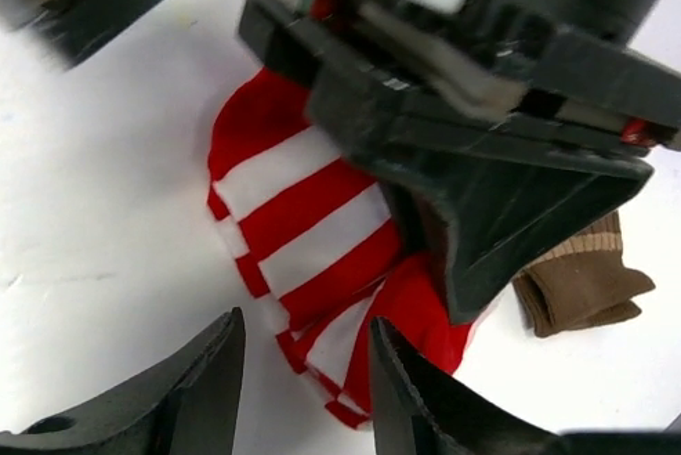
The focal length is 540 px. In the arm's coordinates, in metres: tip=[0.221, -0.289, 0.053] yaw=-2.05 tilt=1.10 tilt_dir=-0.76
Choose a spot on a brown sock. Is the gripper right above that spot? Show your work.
Brown sock: pixel (579, 286)
Going straight down, the gripper lands at: (251, 328)
Gap right in the image ≈ 0.146 m
Gap up in the image ≈ 0.021 m
Image right, in the arm's axes = (cos(yaw), sin(yaw)) = (cos(-2.05), sin(-2.05)) = (-0.461, -0.887)
Image up, in the arm's axes = (-sin(yaw), cos(yaw)) = (0.887, -0.461)
Move = gap right × image right + gap up × image up = 0.146 × (-0.461, -0.887) + 0.021 × (0.887, -0.461) = (-0.049, -0.139) m
Goal = tip + move = (0.221, -0.289) + (-0.049, -0.139) = (0.172, -0.428) m
Length of the move = √((-0.049)² + (-0.139)²) = 0.147 m
Lined up (within 0.02 m)? 0.147 ≥ 0.02, so no
